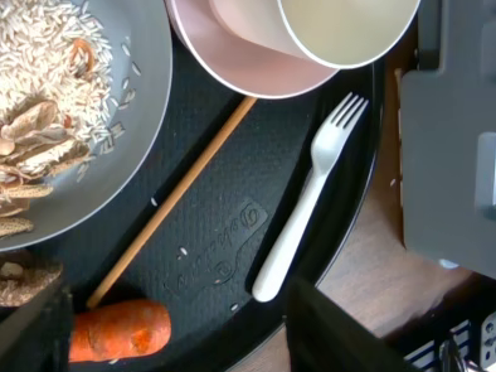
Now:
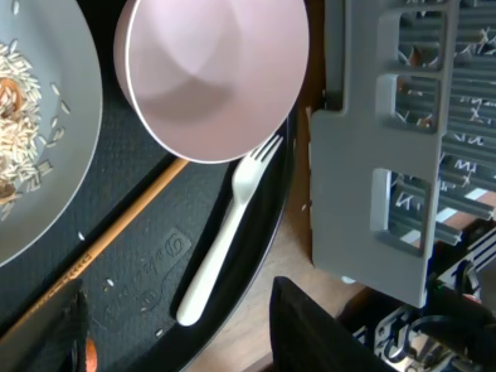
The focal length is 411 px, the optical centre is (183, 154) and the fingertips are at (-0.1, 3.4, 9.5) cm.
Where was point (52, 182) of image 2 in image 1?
[124, 144]
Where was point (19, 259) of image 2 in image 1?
[93, 220]
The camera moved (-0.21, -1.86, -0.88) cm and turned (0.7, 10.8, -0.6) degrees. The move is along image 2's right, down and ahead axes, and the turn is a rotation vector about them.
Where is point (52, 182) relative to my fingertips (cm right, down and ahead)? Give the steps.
Match in image 1: (124, 144)
Lens distortion: small
Corrected for the turn = (124, 144) rotated by (-0.7, -10.8, 0.6) degrees = (42, 148)
Parallax in y = 148 - 182 = -34 px
Pixels from centre = 148 - 154 = -6 px
Depth = (focal length * move down - pixels from centre * move ahead) / parallax = (411 * (-1.86) - (-6) * (-0.88)) / (-34) = (-764.46 - 5.28) / (-34) = -769.74 / (-34) = 22.6 cm
Right of the camera = (x - centre x) * depth / focal length = (52 - 183) * 22.6 / 411 = -7.2 cm
Down from the camera = (y - centre y) * depth / focal length = (182 - 154) * 22.6 / 411 = 1.5 cm
From the fingertips = (right, down, depth) - fingertips = (-7.2, 1.5, 22.6) - (-0.1, 3.4, 9.5) = (-7.1, -1.9, 13.1) cm
Is that point where the fingertips would close? no
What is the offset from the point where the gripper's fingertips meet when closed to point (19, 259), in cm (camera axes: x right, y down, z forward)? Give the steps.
Match in image 1: (93, 220)
Lens distortion: small
Corrected for the turn = (93, 220) rotated by (-0.7, -10.8, 0.6) degrees = (6, 228)
Parallax in y = 228 - 259 = -31 px
Pixels from centre = 228 - 154 = 74 px
Depth = (focal length * move down - pixels from centre * move ahead) / parallax = (411 * (-1.86) - 74 * (-0.88)) / (-31) = (-764.46 - (-65.12)) / (-31) = -699.34 / (-31) = 22.6 cm
Right of the camera = (x - centre x) * depth / focal length = (19 - 183) * 22.6 / 411 = -9.0 cm
Down from the camera = (y - centre y) * depth / focal length = (259 - 154) * 22.6 / 411 = 5.8 cm
From the fingertips = (right, down, depth) - fingertips = (-9.0, 5.8, 22.6) - (-0.1, 3.4, 9.5) = (-8.9, 2.4, 13.1) cm
Is that point where the fingertips would close? no
